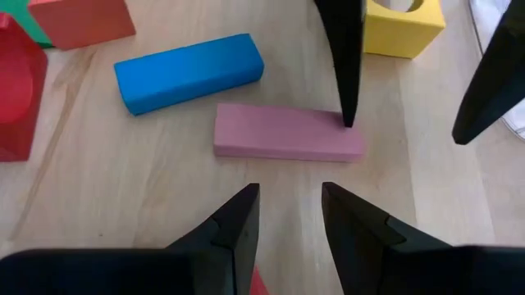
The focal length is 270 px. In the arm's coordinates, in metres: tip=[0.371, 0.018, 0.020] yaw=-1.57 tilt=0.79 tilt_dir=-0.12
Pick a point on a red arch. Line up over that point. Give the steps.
Red arch: at (16, 90)
Going straight down, the gripper lands at: (279, 206)
Error right in the picture ≈ -0.127 m
Error up in the picture ≈ 0.047 m
Picture right, in the arm's axes = (cos(yaw), sin(yaw)) = (cos(-1.57), sin(-1.57)) = (0.001, -1.000)
Picture up, in the arm's axes = (-sin(yaw), cos(yaw)) = (1.000, 0.001)
Move = error right × picture right + error up × picture up = -0.127 × (0.001, -1.000) + 0.047 × (1.000, 0.001) = (0.047, 0.127) m
Target = tip + move = (0.371, 0.018) + (0.047, 0.127) = (0.418, 0.145) m
Length of the move = √(0.047² + 0.127²) = 0.135 m
Already lined up (within 0.02 m)? 0.135 ≥ 0.02, so no
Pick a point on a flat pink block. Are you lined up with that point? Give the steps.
Flat pink block: at (286, 134)
Going straight down, the gripper lands at: (279, 206)
Error right in the picture ≈ 0.002 m
Error up in the picture ≈ 0.033 m
Picture right, in the arm's axes = (cos(yaw), sin(yaw)) = (cos(-1.57), sin(-1.57)) = (0.001, -1.000)
Picture up, in the arm's axes = (-sin(yaw), cos(yaw)) = (1.000, 0.001)
Move = error right × picture right + error up × picture up = 0.002 × (0.001, -1.000) + 0.033 × (1.000, 0.001) = (0.033, -0.002) m
Target = tip + move = (0.371, 0.018) + (0.033, -0.002) = (0.404, 0.016) m
Length of the move = √(0.033² + (-0.002)²) = 0.033 m
Lined up (within 0.02 m)? 0.033 ≥ 0.02, so no
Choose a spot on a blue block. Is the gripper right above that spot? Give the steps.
Blue block: at (189, 73)
Going straight down, the gripper lands at: (279, 206)
Error right in the picture ≈ -0.049 m
Error up in the picture ≈ 0.063 m
Picture right, in the arm's axes = (cos(yaw), sin(yaw)) = (cos(-1.57), sin(-1.57)) = (0.001, -1.000)
Picture up, in the arm's axes = (-sin(yaw), cos(yaw)) = (1.000, 0.001)
Move = error right × picture right + error up × picture up = -0.049 × (0.001, -1.000) + 0.063 × (1.000, 0.001) = (0.063, 0.049) m
Target = tip + move = (0.371, 0.018) + (0.063, 0.049) = (0.434, 0.067) m
Length of the move = √(0.063² + 0.049²) = 0.080 m
Lined up (within 0.02 m)? 0.080 ≥ 0.02, so no
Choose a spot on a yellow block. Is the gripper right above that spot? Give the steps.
Yellow block: at (407, 24)
Going straight down, the gripper lands at: (279, 206)
Error right in the picture ≈ 0.074 m
Error up in the picture ≈ 0.105 m
Picture right, in the arm's axes = (cos(yaw), sin(yaw)) = (cos(-1.57), sin(-1.57)) = (0.001, -1.000)
Picture up, in the arm's axes = (-sin(yaw), cos(yaw)) = (1.000, 0.001)
Move = error right × picture right + error up × picture up = 0.074 × (0.001, -1.000) + 0.105 × (1.000, 0.001) = (0.105, -0.074) m
Target = tip + move = (0.371, 0.018) + (0.105, -0.074) = (0.476, -0.056) m
Length of the move = √(0.105² + (-0.074)²) = 0.128 m
Lined up (within 0.02 m)? 0.128 ≥ 0.02, so no
